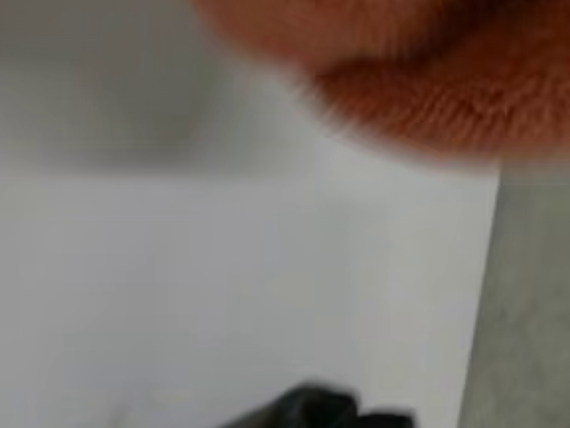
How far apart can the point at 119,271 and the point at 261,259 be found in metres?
0.087

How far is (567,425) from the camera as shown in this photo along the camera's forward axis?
0.581m

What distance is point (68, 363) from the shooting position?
258mm

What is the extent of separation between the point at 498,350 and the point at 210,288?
35.4 cm

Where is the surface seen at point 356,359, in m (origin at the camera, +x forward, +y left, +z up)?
(0.443, -0.038, -0.082)

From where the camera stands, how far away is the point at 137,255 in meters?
0.281

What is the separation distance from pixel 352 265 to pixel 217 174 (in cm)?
13.1

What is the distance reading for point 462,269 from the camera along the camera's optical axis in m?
0.567

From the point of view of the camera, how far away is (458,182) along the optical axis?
0.533 metres

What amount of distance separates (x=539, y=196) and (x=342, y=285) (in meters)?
0.243

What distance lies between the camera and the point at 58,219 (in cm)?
24.5

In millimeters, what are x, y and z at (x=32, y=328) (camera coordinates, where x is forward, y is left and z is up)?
(243, 81, -37)

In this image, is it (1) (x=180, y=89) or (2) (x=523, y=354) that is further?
(2) (x=523, y=354)

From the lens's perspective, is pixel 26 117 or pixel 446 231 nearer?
pixel 26 117

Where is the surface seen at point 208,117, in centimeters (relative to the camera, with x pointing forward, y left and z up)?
(30.0, 3.0, 3.7)

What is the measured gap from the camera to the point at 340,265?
40.8 centimetres

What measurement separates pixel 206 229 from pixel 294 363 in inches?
4.16

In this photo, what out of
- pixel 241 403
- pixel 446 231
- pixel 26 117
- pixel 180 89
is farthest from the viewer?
pixel 446 231

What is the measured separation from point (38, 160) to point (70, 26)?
43 mm

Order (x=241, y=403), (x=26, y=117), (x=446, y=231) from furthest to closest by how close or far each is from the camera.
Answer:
(x=446, y=231)
(x=241, y=403)
(x=26, y=117)

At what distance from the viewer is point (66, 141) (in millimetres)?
242

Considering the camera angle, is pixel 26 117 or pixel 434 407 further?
pixel 434 407

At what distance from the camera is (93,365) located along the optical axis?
0.269 m
